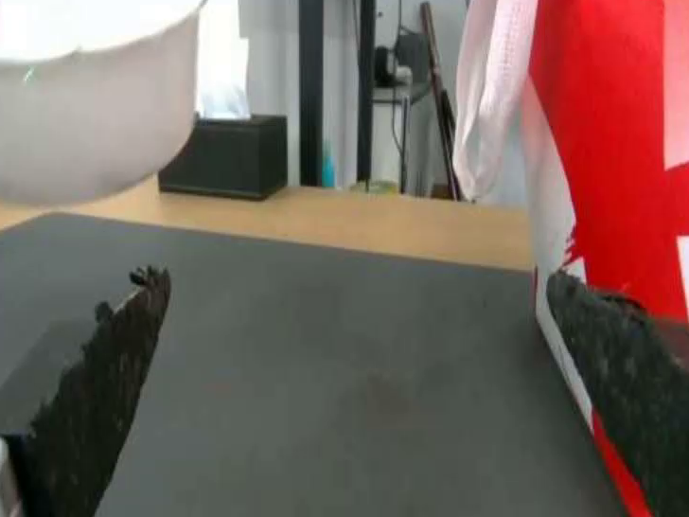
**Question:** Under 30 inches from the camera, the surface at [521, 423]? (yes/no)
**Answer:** Yes.

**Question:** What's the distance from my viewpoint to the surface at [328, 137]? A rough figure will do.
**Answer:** 51 inches.

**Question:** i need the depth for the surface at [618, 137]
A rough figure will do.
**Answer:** 8 inches.

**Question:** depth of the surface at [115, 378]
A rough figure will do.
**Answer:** 4 inches.

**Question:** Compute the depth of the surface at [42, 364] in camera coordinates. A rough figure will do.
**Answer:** 3 inches.

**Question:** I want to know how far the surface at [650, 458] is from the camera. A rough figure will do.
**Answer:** 4 inches.

